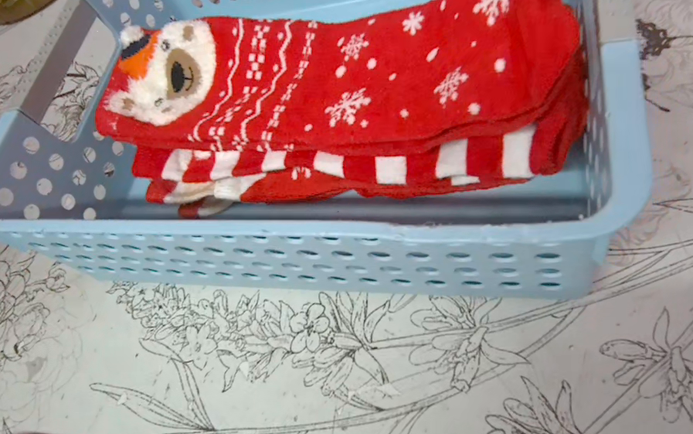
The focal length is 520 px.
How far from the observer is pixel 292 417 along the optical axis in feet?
0.787

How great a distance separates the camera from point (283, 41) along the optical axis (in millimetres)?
269

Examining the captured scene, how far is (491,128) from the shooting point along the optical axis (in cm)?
20.1

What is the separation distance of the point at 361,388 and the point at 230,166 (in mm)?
122

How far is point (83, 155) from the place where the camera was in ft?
1.011

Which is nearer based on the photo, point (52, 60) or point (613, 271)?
point (613, 271)

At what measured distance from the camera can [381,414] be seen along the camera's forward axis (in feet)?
0.743

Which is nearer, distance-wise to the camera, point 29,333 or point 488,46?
point 488,46

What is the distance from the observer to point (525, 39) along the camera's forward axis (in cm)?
18.0

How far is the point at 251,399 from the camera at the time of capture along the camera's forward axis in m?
0.251

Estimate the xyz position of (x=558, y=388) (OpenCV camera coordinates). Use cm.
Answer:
(8.3, 6.2, 20.5)

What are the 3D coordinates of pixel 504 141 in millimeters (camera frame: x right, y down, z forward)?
(66, -30, 213)

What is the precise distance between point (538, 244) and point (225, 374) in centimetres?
17.2

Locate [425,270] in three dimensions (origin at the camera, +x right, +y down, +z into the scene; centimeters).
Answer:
(3.1, 1.9, 20.7)

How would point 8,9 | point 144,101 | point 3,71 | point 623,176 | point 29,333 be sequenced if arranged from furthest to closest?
point 8,9 → point 3,71 → point 29,333 → point 144,101 → point 623,176

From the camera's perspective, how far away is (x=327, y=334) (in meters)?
0.251

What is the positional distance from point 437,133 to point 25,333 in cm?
26.9

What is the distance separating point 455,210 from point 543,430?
9.6 centimetres

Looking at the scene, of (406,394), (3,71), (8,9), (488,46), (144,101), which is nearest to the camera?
(488,46)

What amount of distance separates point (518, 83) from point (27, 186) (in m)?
0.247

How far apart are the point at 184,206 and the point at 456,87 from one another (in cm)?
18.1

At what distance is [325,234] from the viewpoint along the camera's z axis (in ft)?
0.576

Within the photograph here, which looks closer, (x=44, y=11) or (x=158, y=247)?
(x=158, y=247)
